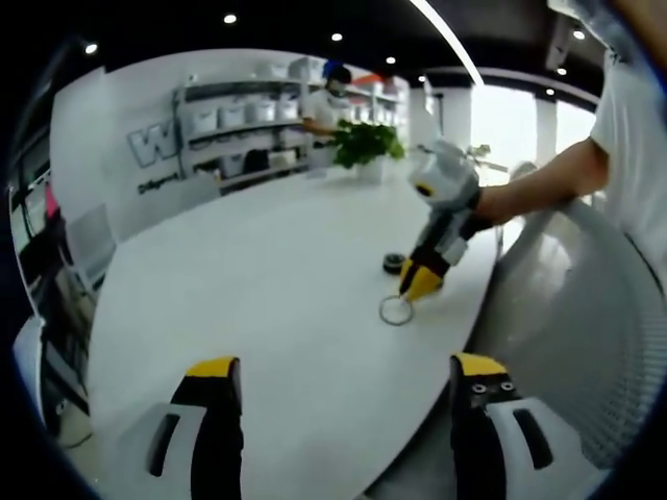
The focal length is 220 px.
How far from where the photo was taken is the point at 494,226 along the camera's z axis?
0.847ft

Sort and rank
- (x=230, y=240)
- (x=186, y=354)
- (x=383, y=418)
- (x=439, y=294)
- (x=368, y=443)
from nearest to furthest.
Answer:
(x=368, y=443), (x=383, y=418), (x=186, y=354), (x=439, y=294), (x=230, y=240)

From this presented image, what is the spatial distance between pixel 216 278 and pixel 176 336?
0.150 m

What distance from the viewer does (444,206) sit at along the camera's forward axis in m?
0.255

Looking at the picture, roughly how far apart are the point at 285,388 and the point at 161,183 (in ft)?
8.744

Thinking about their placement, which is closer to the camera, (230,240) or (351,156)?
(230,240)

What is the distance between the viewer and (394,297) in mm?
305

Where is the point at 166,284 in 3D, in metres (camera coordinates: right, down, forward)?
(-0.369, 0.063, 0.359)

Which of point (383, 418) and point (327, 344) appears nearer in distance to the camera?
point (383, 418)

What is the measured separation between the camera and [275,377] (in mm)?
203

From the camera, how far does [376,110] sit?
126.27 inches

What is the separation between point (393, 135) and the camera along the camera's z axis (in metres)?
0.858

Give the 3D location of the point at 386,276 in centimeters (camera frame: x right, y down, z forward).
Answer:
(7.3, 3.4, 34.9)

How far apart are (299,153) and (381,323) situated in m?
3.114

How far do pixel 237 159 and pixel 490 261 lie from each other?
8.012 ft

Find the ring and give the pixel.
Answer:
(396, 308)

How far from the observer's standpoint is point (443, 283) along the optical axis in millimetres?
319

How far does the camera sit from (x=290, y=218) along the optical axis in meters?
0.624
